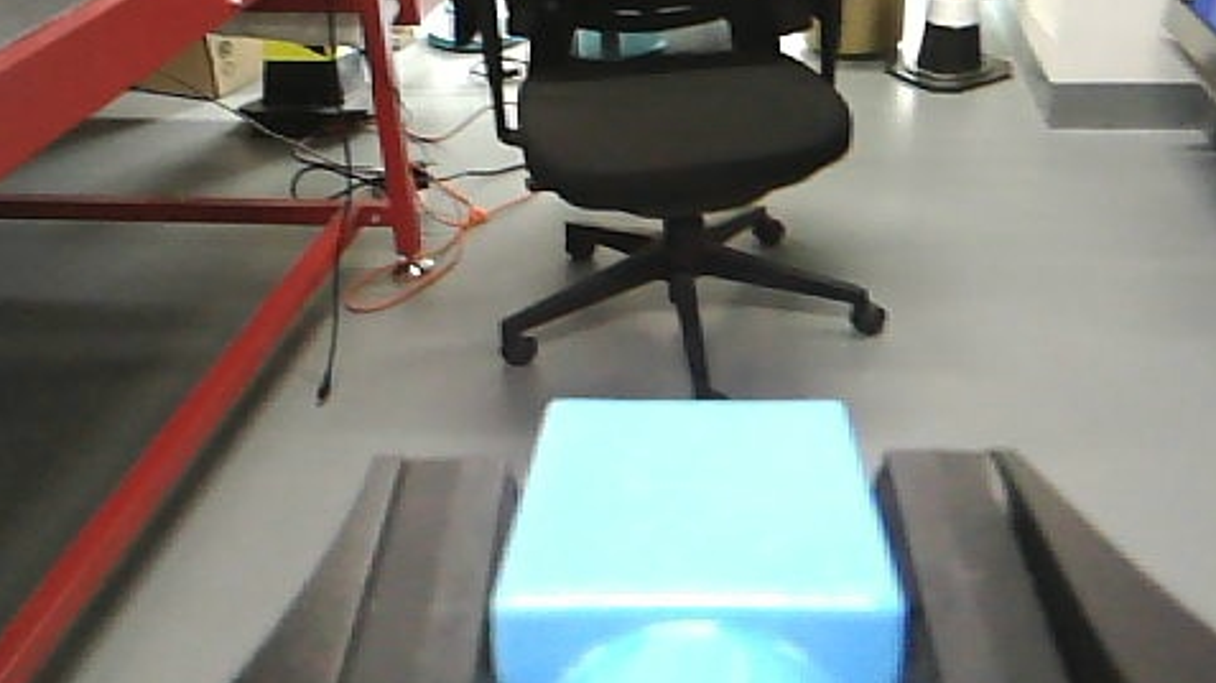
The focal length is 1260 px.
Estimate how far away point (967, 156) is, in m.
2.872
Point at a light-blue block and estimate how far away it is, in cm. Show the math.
Pixel: (699, 612)
Edge pixels: (493, 628), (903, 628)
Size in the image = 903 − 493 = 410 px
Physical size ≈ 2.8 cm
Distance from the camera = focal length × physical size / size in the image = 1260 × 2.8 / 410 = 8.6 cm
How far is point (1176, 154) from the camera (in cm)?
283.4
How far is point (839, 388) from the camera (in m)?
2.027
